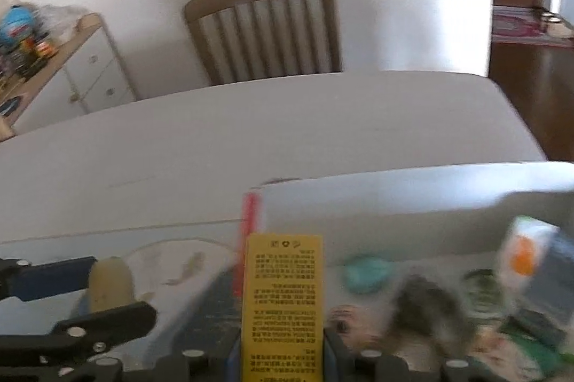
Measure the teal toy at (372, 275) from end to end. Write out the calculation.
Real size ≈ 4.5 cm
Opposite edges: (343, 275), (391, 275)
Apparent size = 391 − 343 = 48 px
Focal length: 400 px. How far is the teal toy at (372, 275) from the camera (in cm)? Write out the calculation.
Depth = focal length × real size / apparent size = 400 × 4.5 / 48 = 37.5 cm
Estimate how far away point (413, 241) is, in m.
0.340
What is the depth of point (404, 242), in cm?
34.1
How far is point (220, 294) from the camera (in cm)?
38.1
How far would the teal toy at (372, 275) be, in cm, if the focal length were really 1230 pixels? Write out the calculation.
Depth = focal length × real size / apparent size = 1230 × 4.5 / 48 = 115.3 cm
